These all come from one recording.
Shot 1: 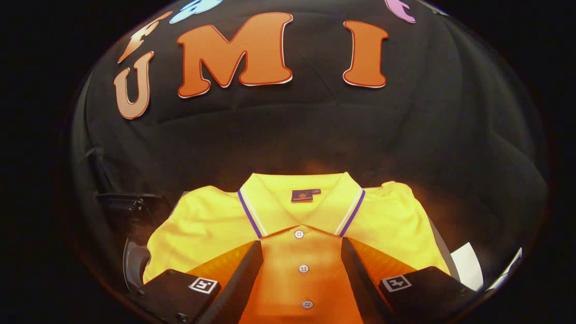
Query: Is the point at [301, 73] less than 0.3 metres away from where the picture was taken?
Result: nope
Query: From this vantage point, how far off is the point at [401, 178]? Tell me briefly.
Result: Roughly 0.705 metres from the viewpoint.
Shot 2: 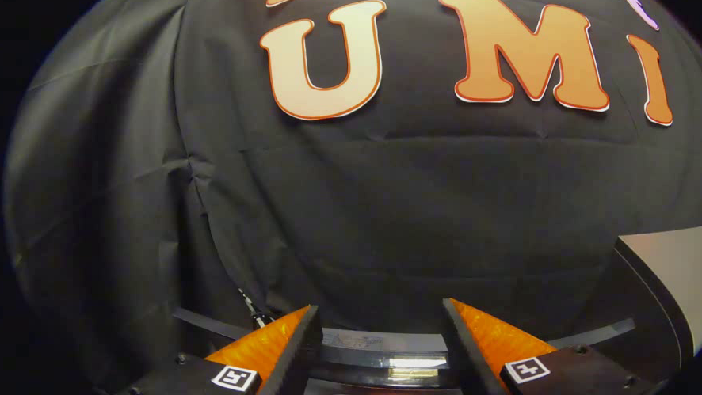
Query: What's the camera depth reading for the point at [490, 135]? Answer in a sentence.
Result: The depth is 0.437 metres.
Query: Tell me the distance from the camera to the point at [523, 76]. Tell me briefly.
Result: Maybe 0.356 metres.
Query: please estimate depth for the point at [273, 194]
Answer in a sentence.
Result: Its depth is about 0.680 metres.
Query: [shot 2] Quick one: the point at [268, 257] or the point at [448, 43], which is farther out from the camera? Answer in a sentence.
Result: The point at [268, 257], it's more distant.
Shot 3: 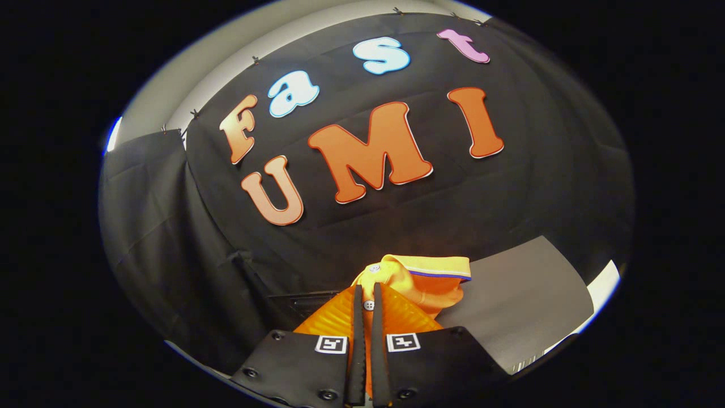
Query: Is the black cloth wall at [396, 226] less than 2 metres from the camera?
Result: yep
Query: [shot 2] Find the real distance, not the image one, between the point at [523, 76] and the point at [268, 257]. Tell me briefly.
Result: roughly 0.874 metres
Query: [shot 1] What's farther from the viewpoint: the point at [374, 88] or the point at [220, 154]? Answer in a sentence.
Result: It would be the point at [220, 154].
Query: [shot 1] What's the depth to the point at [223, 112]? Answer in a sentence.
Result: It's roughly 0.499 metres from the lens.
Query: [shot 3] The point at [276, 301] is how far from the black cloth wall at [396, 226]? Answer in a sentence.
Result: My estimate is 0.551 metres.
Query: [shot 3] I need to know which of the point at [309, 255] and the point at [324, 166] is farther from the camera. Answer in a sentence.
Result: That's the point at [309, 255].
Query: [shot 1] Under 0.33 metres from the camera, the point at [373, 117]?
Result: nope
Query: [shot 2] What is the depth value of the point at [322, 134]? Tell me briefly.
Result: 0.563 metres or so.
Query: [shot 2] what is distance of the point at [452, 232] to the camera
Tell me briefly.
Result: Maybe 0.542 metres.
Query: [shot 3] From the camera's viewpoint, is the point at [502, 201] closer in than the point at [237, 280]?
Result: yep
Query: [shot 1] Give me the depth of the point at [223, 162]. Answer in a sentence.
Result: It's about 0.620 metres away.
